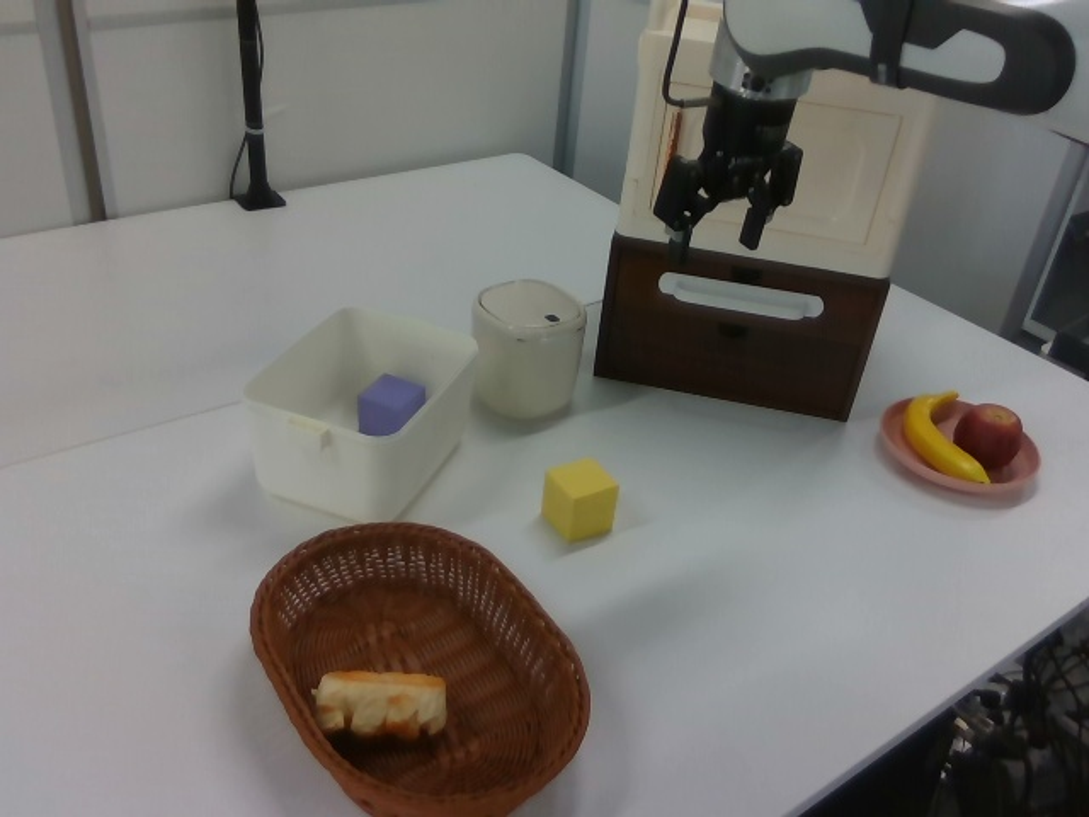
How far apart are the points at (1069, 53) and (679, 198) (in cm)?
36.7
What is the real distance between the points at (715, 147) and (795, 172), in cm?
11.0
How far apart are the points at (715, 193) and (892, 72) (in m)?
0.273
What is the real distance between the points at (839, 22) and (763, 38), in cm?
5.7
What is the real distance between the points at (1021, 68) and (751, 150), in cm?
30.4
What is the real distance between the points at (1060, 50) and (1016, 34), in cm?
2.7
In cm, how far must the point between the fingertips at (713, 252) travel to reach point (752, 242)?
4.4
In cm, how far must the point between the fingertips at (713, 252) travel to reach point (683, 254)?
5.2
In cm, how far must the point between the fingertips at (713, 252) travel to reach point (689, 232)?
6.0
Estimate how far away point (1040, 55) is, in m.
0.607
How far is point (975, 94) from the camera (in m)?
0.642
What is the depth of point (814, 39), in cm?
70.0
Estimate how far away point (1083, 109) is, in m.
0.618
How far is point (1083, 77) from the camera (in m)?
0.607
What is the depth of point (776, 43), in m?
0.717
